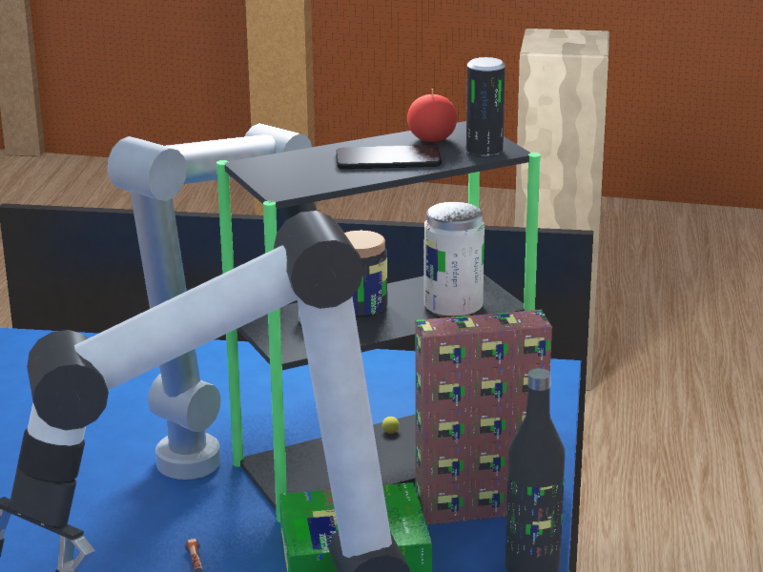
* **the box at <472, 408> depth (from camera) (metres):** 2.24
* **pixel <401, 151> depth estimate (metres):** 2.28
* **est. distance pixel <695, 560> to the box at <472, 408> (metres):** 1.27
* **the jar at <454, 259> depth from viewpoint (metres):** 2.31
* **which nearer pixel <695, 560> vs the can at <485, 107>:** can at <485, 107>
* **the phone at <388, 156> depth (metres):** 2.26
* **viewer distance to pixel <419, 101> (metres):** 2.31
